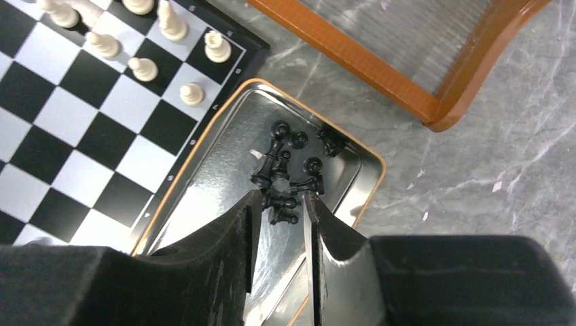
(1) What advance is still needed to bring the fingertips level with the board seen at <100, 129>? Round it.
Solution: About 7 cm
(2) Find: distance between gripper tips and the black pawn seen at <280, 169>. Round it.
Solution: About 9 cm
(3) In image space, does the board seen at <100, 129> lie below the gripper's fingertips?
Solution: No
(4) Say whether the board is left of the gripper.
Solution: Yes
